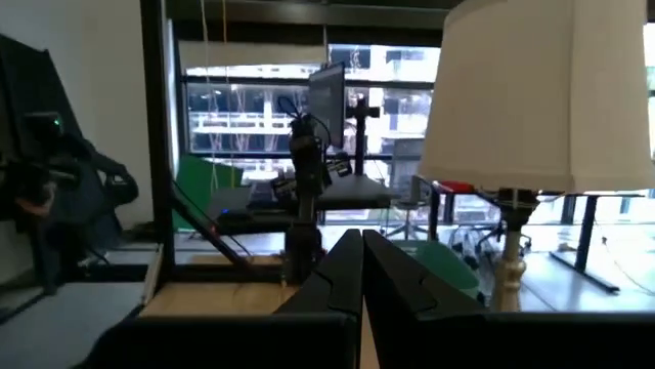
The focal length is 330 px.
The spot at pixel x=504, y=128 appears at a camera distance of 338 millimeters.
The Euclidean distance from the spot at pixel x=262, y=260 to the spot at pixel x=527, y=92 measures 885 millimeters.
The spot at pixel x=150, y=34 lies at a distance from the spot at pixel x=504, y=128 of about 788 millimeters.
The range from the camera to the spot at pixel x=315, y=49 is 3676 millimeters.
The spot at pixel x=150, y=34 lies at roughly 760 millimeters from the camera.
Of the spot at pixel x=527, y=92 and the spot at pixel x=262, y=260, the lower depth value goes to the spot at pixel x=527, y=92.
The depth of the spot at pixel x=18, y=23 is 2542 millimeters.
